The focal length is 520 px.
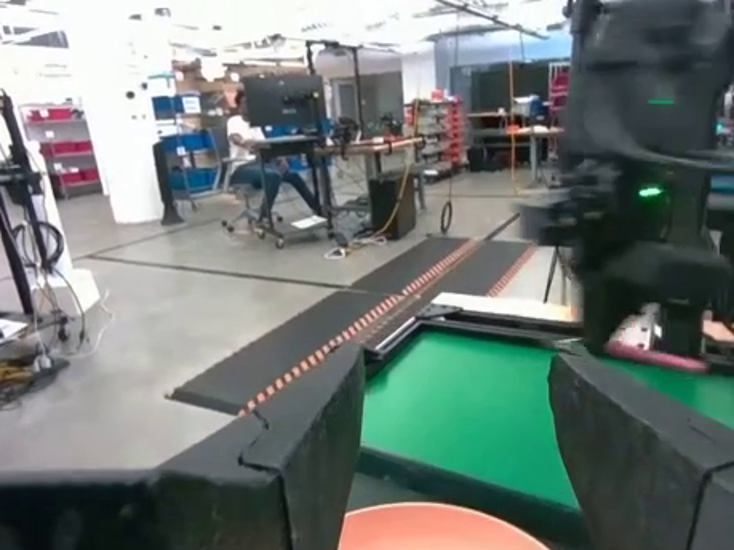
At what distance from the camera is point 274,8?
6.028 m

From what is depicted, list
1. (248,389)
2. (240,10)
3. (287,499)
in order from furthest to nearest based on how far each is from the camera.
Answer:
(240,10)
(248,389)
(287,499)

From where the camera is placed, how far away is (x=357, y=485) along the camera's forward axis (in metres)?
0.561

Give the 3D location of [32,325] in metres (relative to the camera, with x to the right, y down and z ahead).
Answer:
(-2.037, 0.309, 3.319)

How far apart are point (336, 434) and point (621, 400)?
0.142 ft

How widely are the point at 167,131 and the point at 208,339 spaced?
370.6 centimetres

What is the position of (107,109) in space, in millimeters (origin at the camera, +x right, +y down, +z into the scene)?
(-2716, -1744, 5658)

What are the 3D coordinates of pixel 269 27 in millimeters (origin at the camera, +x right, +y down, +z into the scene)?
(-1124, -2875, 6111)

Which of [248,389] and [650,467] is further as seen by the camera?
[248,389]

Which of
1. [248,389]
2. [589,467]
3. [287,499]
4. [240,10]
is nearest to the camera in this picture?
[287,499]

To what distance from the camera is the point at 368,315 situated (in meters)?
3.296

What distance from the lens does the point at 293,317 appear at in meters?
3.411

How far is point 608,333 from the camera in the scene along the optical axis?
394 mm

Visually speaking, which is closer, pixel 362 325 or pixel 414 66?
pixel 362 325

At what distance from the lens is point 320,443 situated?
0.235 feet

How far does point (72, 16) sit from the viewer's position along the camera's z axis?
17.488ft

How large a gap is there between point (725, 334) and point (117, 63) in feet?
20.487

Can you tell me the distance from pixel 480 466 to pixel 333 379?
1.723ft

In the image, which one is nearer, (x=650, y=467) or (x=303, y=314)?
(x=650, y=467)

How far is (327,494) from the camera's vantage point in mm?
76

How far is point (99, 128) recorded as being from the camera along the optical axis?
5682 mm

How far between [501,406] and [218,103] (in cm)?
621.7

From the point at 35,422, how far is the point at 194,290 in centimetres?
177.2
